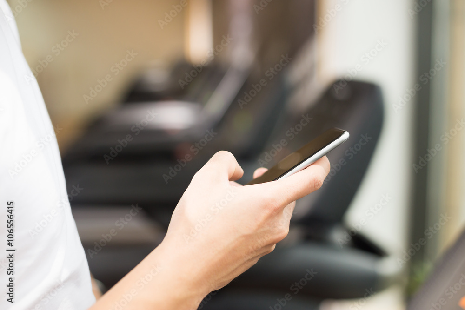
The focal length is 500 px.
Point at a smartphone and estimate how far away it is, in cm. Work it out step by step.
Location: (304, 155)
Edge pixels: (245, 184), (347, 131)
Size in pixels = √((347 − 245)² + (184 − 131)²) = 115 px
Physical size ≈ 9.5 cm
Depth = focal length × physical size / size in pixels = 500 × 9.5 / 115 = 41.3 cm
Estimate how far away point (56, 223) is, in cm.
39.6
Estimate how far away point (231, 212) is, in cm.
37.3
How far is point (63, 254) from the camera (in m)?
0.402
